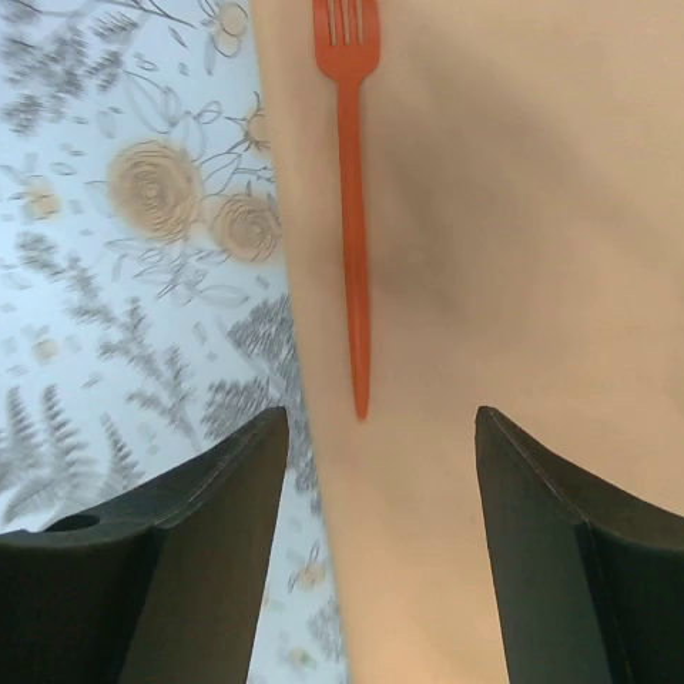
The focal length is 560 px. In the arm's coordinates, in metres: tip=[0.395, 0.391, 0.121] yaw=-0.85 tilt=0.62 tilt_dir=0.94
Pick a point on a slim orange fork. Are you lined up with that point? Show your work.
Slim orange fork: at (348, 46)
Where the gripper would land if lowered straight down: (418, 334)
Gap right in the picture ≈ -0.026 m
Gap up in the picture ≈ 0.111 m
Picture right, in the arm's axes = (cos(yaw), sin(yaw)) = (cos(-0.85), sin(-0.85)) = (0.660, -0.751)
Picture up, in the arm's axes = (-sin(yaw), cos(yaw)) = (0.751, 0.660)
Move = gap right × picture right + gap up × picture up = -0.026 × (0.660, -0.751) + 0.111 × (0.751, 0.660) = (0.066, 0.093) m
Target = tip + move = (0.395, 0.391) + (0.066, 0.093) = (0.461, 0.484) m
Distance to move = √(0.066² + 0.093²) = 0.114 m
Lined up (within 0.02 m)? 0.114 ≥ 0.02, so no
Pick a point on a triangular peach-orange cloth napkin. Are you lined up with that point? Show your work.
Triangular peach-orange cloth napkin: at (604, 178)
Where the gripper would land if lowered straight down: (418, 334)
Gap right in the picture ≈ 0.070 m
Gap up in the picture ≈ 0.064 m
Picture right, in the arm's axes = (cos(yaw), sin(yaw)) = (cos(-0.85), sin(-0.85)) = (0.660, -0.751)
Picture up, in the arm's axes = (-sin(yaw), cos(yaw)) = (0.751, 0.660)
Move = gap right × picture right + gap up × picture up = 0.070 × (0.660, -0.751) + 0.064 × (0.751, 0.660) = (0.094, -0.010) m
Target = tip + move = (0.395, 0.391) + (0.094, -0.010) = (0.489, 0.381) m
Distance to move = √(0.094² + (-0.010)²) = 0.095 m
Lined up (within 0.02 m)? 0.095 ≥ 0.02, so no
